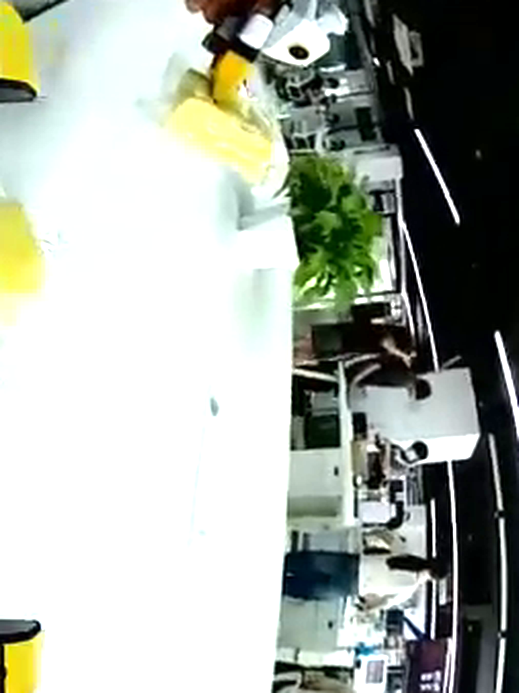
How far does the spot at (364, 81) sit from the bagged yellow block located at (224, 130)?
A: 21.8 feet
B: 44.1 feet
A
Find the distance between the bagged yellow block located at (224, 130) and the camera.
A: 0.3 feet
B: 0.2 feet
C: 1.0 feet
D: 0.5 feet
C
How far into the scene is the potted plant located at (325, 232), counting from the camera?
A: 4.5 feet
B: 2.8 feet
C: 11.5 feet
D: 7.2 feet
B
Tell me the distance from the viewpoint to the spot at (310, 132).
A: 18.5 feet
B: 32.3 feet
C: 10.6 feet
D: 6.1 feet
A
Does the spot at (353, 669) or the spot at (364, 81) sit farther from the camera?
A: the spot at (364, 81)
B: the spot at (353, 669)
A
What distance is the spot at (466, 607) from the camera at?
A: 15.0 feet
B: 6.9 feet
A
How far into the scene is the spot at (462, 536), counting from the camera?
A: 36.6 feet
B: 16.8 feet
B
